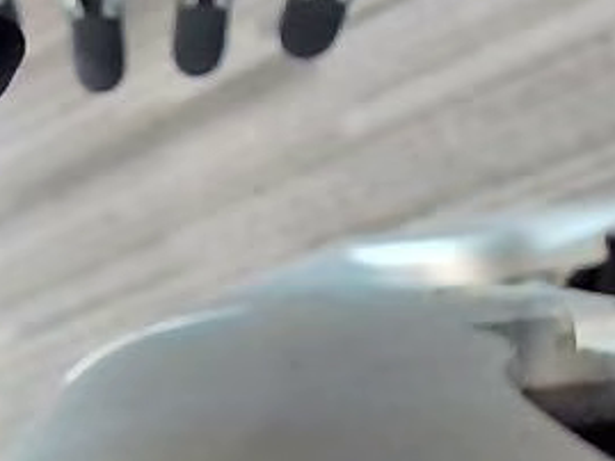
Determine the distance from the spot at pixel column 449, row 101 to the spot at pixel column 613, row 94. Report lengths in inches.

4.0

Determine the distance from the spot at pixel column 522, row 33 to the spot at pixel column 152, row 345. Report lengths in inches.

17.9

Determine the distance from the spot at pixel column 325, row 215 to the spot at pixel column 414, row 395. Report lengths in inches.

16.8

